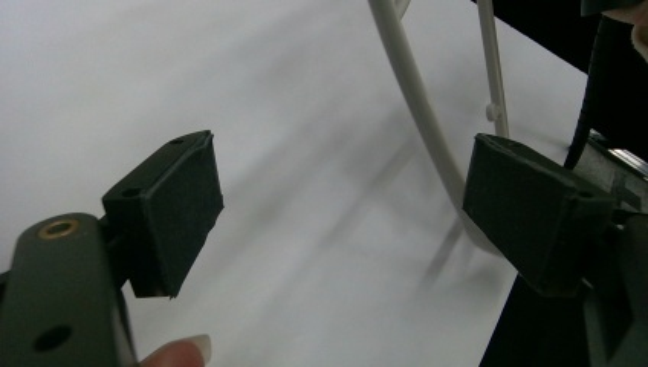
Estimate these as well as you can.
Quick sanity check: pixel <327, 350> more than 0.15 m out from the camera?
Yes.
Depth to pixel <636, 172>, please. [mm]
I'd estimate 1217 mm.
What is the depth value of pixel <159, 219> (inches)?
The depth is 2.8 in.
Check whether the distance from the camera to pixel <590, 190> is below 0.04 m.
No.
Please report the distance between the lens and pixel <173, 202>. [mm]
I'd estimate 77 mm.
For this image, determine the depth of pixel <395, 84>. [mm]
325 mm.
